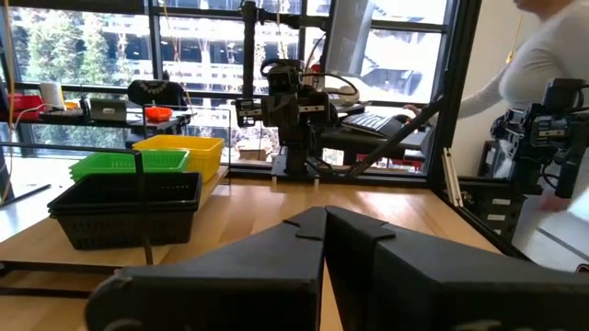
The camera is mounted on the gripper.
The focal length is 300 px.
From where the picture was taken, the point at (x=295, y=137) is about 74.8 centimetres away.
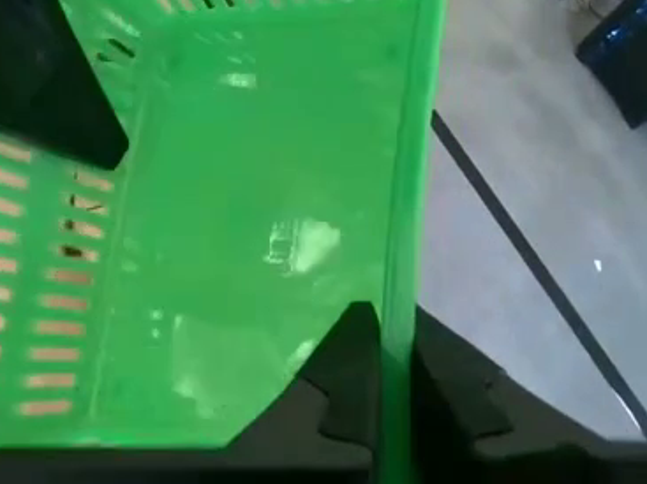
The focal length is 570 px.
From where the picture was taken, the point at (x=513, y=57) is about 224.3 centimetres away.
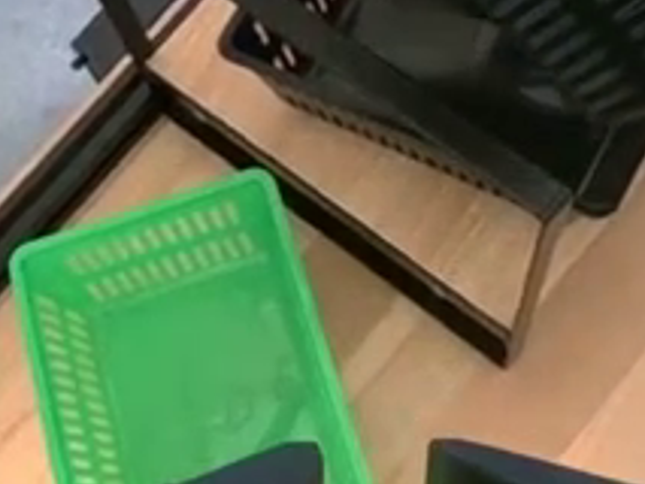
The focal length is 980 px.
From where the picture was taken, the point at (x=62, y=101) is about 136.3 centimetres away.
